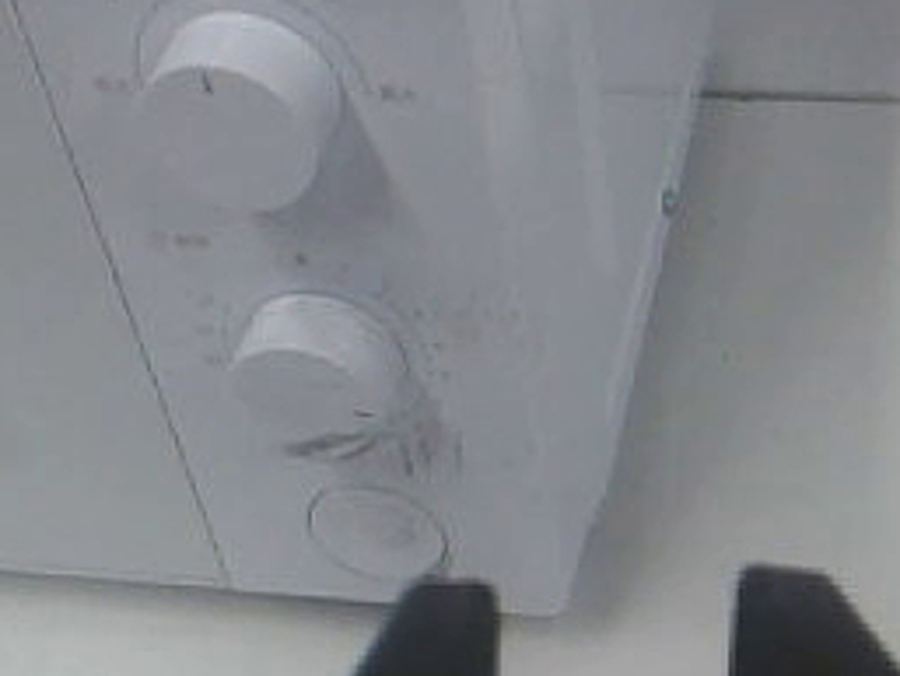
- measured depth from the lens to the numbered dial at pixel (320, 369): 37.6 centimetres
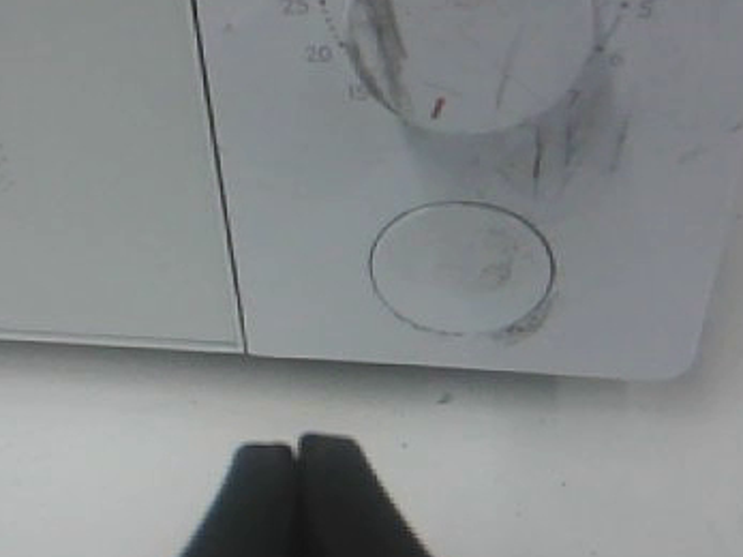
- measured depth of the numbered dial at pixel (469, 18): 15.7 centimetres
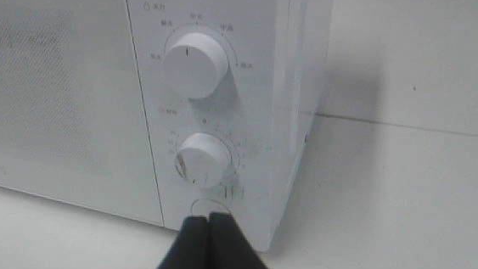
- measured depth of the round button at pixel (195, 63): 24.6 centimetres
